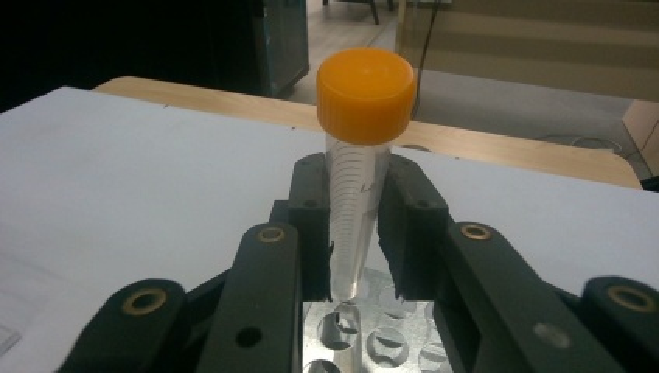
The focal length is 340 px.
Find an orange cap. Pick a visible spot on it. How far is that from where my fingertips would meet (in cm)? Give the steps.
Where the fingertips would meet: at (355, 206), depth ≈ 11.2 cm
Orange cap: at (364, 78), depth ≈ 6.6 cm
Forward = object depth − fingertip depth = 6.6 − 11.2 = -4.6 cm
Right of the fingertips ≈ -0.2 cm
Down from the fingertips ≈ -2.8 cm
Straight-line distance = √(forward² + right² + down²) = √((-4.6)² + (-0.2)² + (-2.8)²) = 5.4 cm
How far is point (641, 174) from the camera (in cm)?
144.7
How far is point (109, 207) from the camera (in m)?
0.325
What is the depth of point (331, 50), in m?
2.597
